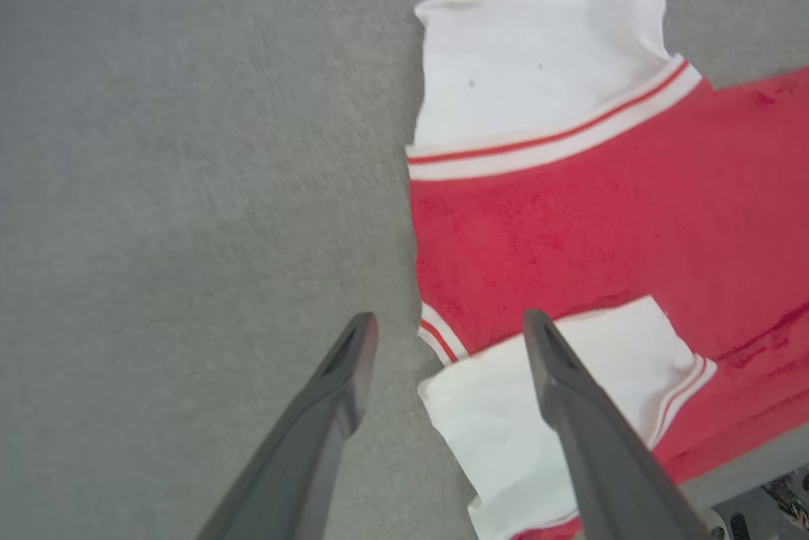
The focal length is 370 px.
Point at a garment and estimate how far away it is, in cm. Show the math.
Position in the image: (737, 201)
Edges: (671, 58), (682, 481)
Span in pixels = sqrt((682 - 671)^2 + (481 - 58)^2) = 423 px
True span ≈ 23.6 cm
Depth = focal length * true span / span in pixels = 370 * 23.6 / 423 = 20.6 cm
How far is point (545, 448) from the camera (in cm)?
19.1
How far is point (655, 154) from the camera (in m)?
0.20
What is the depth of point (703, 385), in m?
0.20
